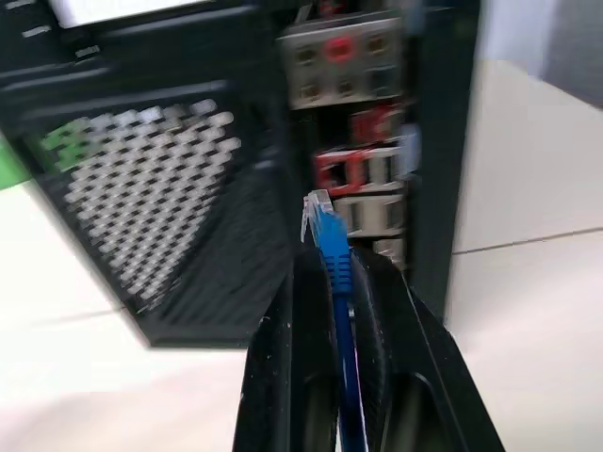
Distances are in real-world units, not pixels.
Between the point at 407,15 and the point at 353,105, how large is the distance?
3.3cm

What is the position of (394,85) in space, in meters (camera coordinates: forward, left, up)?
(0.126, -0.033, 0.048)

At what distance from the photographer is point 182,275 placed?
19.6 centimetres

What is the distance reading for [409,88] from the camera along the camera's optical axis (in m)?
0.127

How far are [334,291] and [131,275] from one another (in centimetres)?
15.4

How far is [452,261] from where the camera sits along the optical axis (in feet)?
0.562

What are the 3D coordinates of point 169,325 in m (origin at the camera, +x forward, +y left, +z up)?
(0.223, 0.077, -0.060)

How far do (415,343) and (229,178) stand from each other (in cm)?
11.1

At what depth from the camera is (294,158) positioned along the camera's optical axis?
14.7cm

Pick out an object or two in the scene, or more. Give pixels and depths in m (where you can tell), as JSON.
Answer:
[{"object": "thin bright-blue ethernet cable", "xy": [335, 274]}, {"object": "small squarish port", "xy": [351, 171], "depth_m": 0.150}]

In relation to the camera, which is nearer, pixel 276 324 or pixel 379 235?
pixel 276 324

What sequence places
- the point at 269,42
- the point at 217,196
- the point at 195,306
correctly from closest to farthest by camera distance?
1. the point at 269,42
2. the point at 217,196
3. the point at 195,306

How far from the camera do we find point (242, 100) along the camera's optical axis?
0.134 meters

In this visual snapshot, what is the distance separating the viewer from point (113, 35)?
121 millimetres

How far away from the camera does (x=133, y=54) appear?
125mm

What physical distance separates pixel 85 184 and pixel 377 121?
12.8 cm

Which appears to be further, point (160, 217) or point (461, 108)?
point (160, 217)

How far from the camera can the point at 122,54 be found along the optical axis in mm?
125
